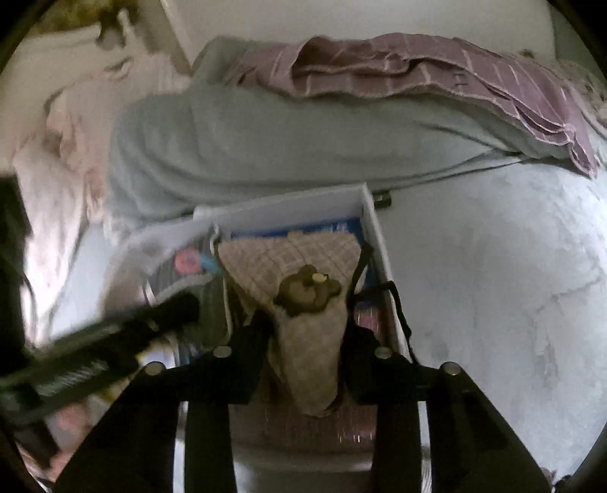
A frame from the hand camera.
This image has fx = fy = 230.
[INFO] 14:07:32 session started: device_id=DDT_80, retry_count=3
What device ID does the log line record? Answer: DDT_80
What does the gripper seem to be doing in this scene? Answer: It seems to be picking up or placing a cloth item at an open white box.
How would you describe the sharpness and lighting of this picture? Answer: The picture is soft and somewhat blurry, with dim, muted lighting.
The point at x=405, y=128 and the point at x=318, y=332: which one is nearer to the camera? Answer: The point at x=318, y=332.
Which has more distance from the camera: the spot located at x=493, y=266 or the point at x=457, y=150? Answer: The point at x=457, y=150.
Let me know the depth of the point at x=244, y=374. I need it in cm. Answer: 7.0 cm.
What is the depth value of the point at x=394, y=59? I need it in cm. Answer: 17.2 cm.
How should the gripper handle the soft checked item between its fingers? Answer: Grip the fabric gently but securely
